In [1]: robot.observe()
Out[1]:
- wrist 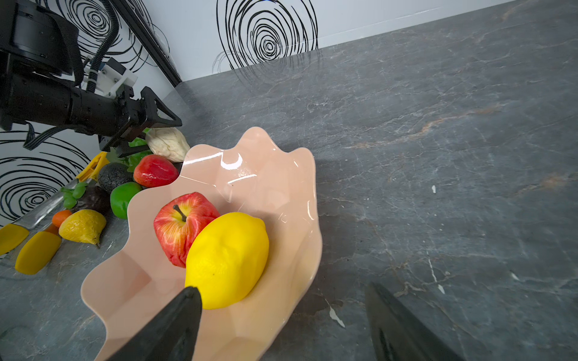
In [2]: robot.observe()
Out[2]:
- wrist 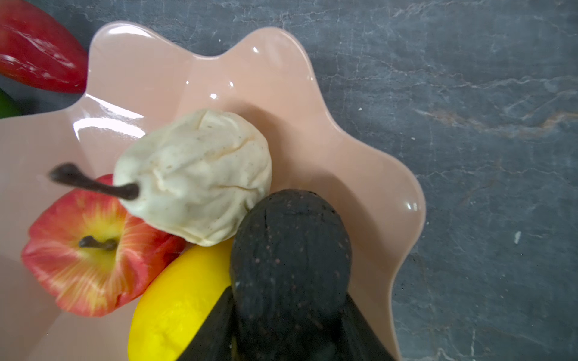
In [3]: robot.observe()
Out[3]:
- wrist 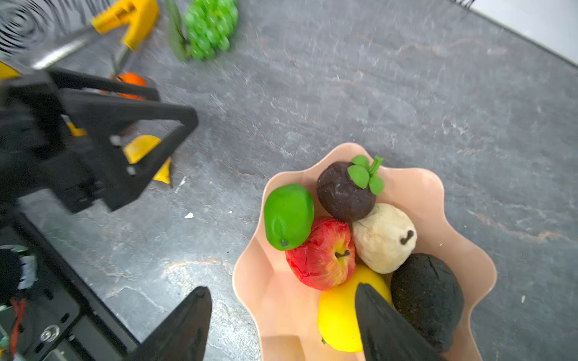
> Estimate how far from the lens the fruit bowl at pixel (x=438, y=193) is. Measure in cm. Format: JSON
{"answer_cm": 22.2}
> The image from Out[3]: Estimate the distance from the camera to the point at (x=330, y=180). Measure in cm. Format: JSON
{"answer_cm": 20.2}
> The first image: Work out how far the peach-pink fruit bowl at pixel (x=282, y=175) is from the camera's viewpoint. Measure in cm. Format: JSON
{"answer_cm": 23.8}
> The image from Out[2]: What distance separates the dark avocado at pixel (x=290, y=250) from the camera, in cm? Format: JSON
{"answer_cm": 7.3}
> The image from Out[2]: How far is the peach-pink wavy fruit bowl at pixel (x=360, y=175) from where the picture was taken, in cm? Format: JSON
{"answer_cm": 10.8}
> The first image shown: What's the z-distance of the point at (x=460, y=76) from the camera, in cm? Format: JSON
{"answer_cm": 28.3}
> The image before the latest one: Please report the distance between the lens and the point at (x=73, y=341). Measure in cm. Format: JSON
{"answer_cm": 12.8}
